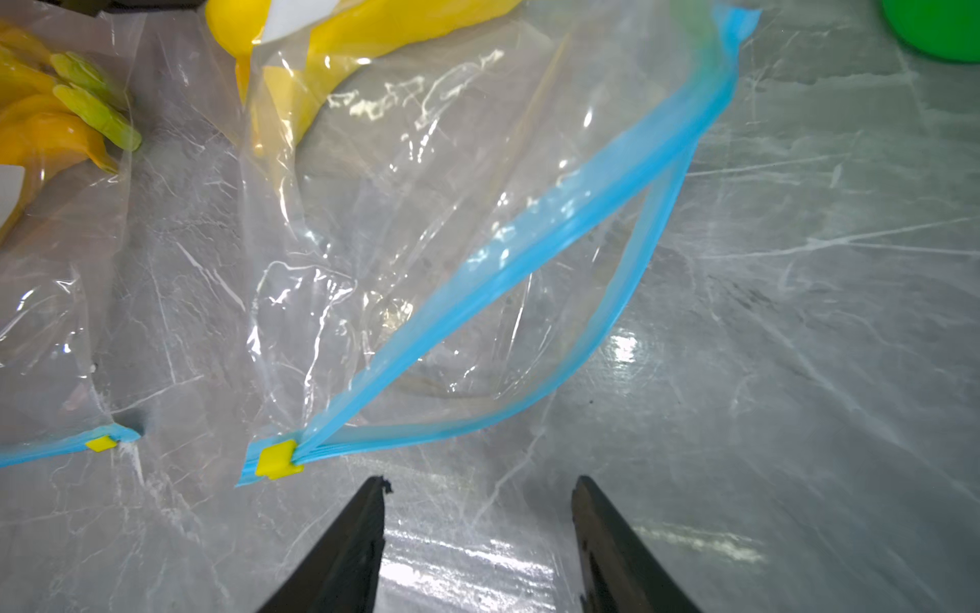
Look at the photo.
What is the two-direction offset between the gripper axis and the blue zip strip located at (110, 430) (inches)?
8.4 in left, 2.5 in down
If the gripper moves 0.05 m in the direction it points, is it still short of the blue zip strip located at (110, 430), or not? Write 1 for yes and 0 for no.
1
